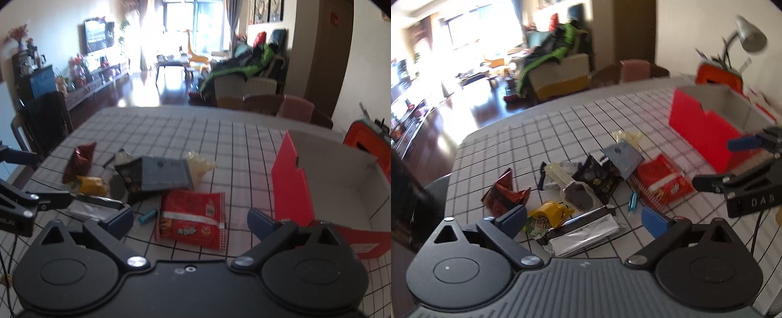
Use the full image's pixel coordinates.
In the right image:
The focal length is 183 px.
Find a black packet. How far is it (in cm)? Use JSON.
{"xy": [601, 178], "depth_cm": 28.2}
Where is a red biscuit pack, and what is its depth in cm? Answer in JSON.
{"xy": [662, 183], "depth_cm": 27.9}
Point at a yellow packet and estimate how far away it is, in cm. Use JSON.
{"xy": [552, 216], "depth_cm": 25.8}
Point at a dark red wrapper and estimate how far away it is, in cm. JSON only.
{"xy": [503, 195], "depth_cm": 25.7}
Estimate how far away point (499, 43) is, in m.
3.299
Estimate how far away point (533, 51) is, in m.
1.800
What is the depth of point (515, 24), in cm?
316.7
